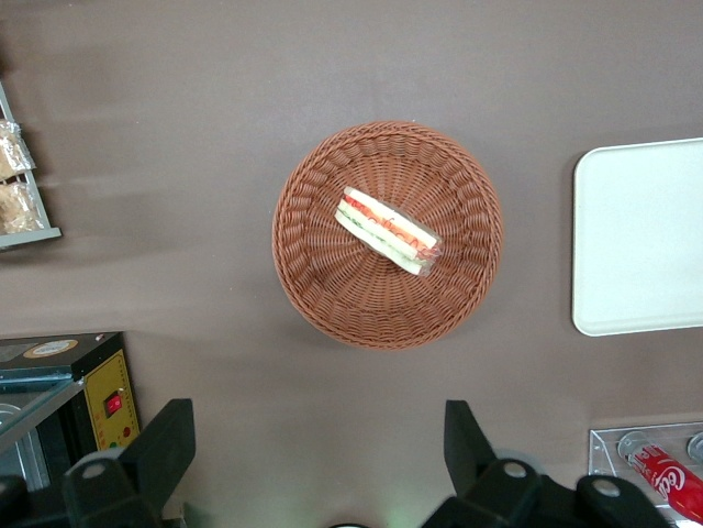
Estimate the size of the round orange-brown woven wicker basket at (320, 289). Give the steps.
Physical span: about 29.0 cm
Edges: (272, 223), (499, 246)
Span in the image = sqrt((499 - 272)^2 + (246 - 223)^2) = 228 px
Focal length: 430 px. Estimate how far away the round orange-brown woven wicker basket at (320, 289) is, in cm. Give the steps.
Depth = focal length * physical span / span in the image = 430 * 29.0 / 228 = 54.7 cm
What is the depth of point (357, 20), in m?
0.538
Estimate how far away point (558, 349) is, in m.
0.632
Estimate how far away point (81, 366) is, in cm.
52.1
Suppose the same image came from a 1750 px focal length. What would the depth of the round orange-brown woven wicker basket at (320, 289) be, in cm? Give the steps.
Depth = focal length * physical span / span in the image = 1750 * 29.0 / 228 = 222.6 cm
